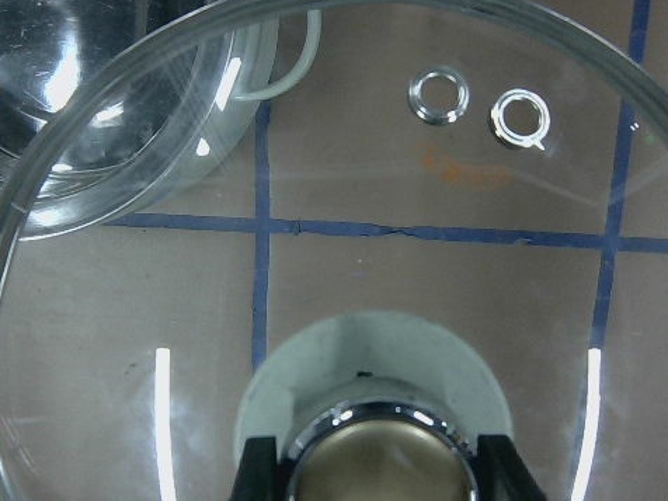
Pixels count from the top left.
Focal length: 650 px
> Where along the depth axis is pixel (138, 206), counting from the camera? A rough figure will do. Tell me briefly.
The depth is 321 mm.
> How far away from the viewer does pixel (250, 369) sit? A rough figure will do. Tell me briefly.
Approximately 469 mm.
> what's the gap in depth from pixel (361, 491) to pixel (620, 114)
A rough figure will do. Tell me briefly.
Looks like 281 mm.
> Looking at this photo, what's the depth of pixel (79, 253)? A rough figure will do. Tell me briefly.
I'd say 456 mm.
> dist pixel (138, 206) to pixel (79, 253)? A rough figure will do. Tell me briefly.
About 159 mm, straight-line.
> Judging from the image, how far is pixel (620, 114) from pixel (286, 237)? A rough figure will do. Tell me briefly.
Roughly 232 mm.
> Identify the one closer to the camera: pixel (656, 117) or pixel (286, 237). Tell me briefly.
The closer one is pixel (656, 117).
